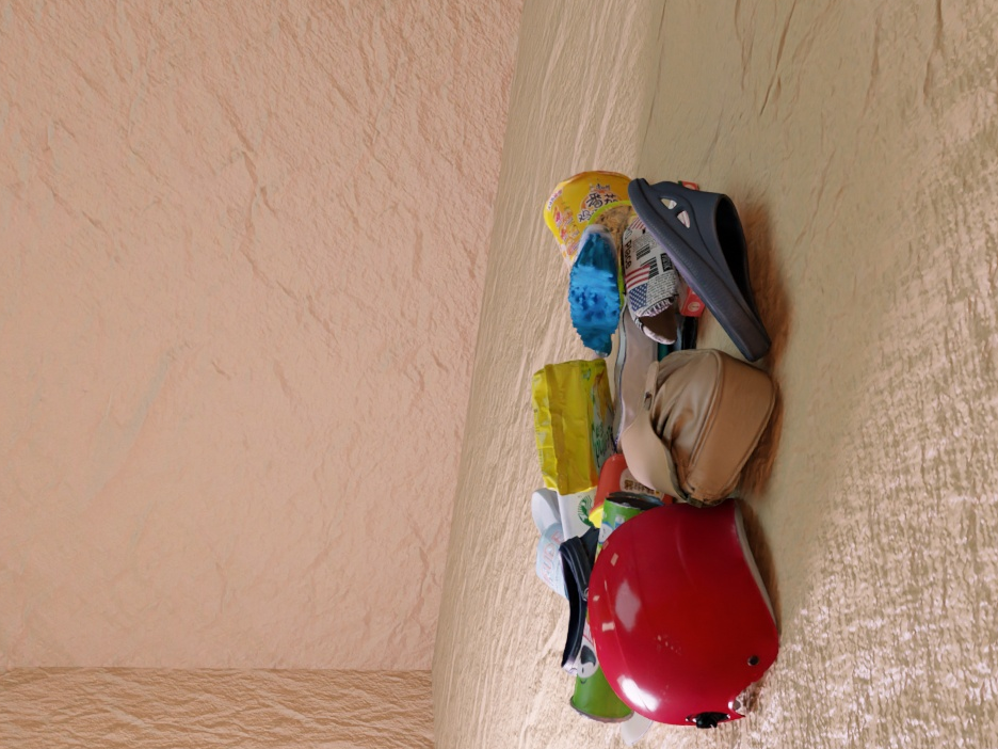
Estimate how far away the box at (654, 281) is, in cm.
109.6
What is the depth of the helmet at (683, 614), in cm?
92.4
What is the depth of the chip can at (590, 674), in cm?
105.5
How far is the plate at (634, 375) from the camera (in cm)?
119.4
